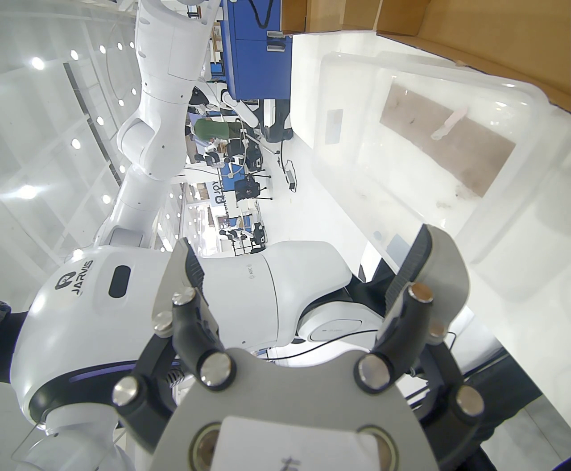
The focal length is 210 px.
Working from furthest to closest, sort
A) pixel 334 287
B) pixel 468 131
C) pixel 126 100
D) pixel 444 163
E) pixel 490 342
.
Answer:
pixel 126 100, pixel 490 342, pixel 334 287, pixel 444 163, pixel 468 131

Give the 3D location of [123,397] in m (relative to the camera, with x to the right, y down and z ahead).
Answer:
(-0.051, 0.051, 0.057)

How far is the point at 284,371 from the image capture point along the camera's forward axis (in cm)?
5.8

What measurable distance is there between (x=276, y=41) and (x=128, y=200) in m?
1.314

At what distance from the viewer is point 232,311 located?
0.412 meters

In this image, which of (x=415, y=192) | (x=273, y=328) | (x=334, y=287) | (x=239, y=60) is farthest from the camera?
(x=239, y=60)

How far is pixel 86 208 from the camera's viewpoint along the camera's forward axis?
12.656 feet

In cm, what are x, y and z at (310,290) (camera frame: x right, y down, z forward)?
(3.5, 14.0, 46.6)

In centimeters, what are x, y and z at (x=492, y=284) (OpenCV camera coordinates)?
(22.7, 6.8, 24.2)

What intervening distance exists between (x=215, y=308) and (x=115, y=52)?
23.599ft

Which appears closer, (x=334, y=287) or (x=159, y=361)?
(x=159, y=361)

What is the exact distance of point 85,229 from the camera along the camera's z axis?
3.796 metres

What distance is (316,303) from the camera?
0.479 metres

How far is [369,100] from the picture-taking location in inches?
14.61

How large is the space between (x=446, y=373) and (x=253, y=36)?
1.620 metres

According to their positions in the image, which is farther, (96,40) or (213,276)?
(96,40)

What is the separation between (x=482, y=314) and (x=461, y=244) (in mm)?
89

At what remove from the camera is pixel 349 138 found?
41.8 cm

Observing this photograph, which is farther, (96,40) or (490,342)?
(96,40)

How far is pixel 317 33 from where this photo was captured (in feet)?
1.532

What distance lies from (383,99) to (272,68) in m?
1.274

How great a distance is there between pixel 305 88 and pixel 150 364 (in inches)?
26.50

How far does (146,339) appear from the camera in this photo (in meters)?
0.308
